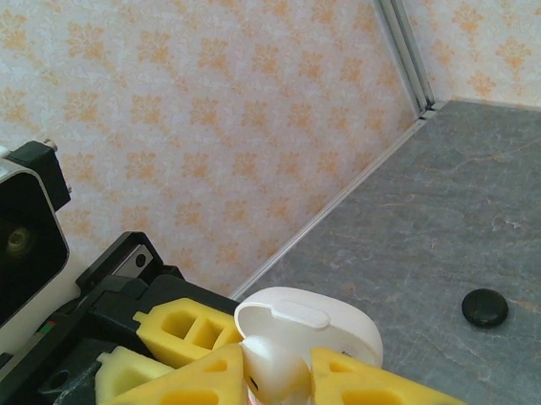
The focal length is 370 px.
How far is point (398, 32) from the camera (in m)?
0.724
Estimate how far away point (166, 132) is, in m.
0.630
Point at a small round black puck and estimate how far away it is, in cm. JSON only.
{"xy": [484, 306], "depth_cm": 43.9}
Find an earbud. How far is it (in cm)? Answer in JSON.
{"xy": [278, 376], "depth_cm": 8.4}
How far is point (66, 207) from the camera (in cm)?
60.4
